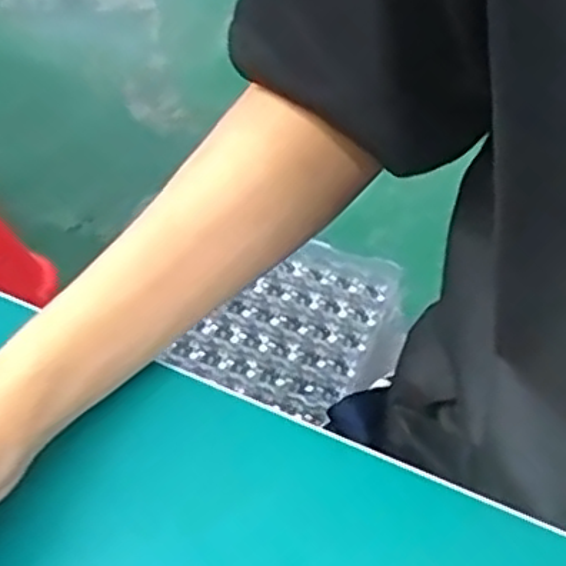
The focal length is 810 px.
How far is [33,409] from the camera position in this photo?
12.94 inches

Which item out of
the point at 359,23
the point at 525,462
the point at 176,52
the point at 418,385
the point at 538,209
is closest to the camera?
the point at 538,209

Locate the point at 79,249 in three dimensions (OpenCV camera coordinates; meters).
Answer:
(-0.310, -0.050, 1.315)

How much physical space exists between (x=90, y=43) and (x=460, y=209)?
4.173ft

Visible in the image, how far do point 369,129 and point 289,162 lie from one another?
4.2cm

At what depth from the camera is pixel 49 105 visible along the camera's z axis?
1449 mm

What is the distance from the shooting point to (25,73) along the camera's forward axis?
4.906 ft

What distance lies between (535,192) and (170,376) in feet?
0.627

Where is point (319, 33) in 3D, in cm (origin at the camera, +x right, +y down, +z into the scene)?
(1.5, -9.6, 31.9)

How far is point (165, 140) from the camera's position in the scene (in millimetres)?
1429

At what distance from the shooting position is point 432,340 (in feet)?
1.504

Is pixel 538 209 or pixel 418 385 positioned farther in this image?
pixel 418 385

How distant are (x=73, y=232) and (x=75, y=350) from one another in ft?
3.339

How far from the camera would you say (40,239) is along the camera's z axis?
1.288 meters

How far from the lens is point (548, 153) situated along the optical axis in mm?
244

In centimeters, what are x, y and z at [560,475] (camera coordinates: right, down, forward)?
(12.3, 8.5, 34.5)

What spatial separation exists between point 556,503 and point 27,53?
140.9 cm

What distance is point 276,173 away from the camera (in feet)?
1.214

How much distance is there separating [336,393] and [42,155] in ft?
2.598

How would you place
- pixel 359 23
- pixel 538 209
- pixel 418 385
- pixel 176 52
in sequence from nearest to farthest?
1. pixel 538 209
2. pixel 359 23
3. pixel 418 385
4. pixel 176 52

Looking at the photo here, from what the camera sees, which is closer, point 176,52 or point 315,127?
point 315,127

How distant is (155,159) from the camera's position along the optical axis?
55.39 inches

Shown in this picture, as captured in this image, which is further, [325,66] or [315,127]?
[315,127]
